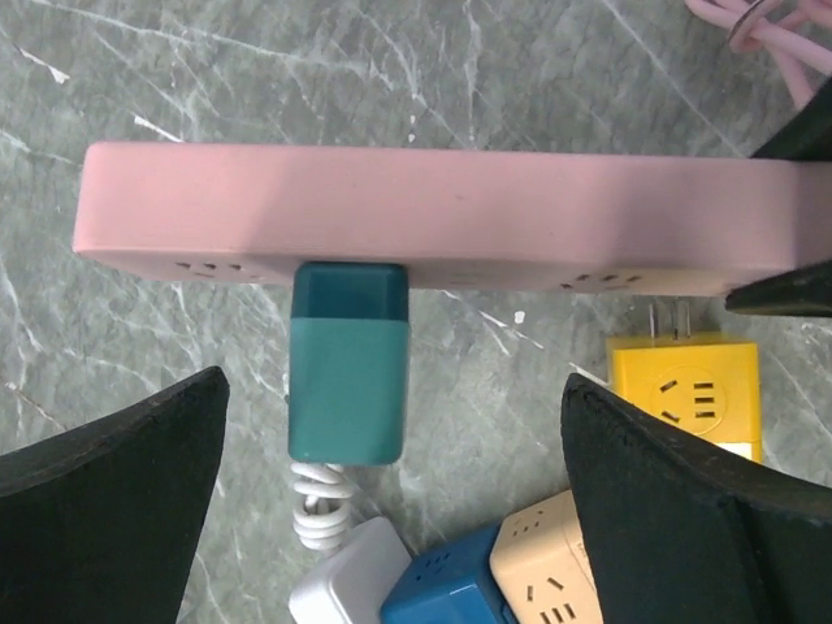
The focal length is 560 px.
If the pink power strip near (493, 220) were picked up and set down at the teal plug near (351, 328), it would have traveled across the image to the left.
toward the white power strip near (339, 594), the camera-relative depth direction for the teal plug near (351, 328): farther
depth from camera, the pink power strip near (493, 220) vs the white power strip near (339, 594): closer
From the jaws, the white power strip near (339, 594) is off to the left as seen in the photo.
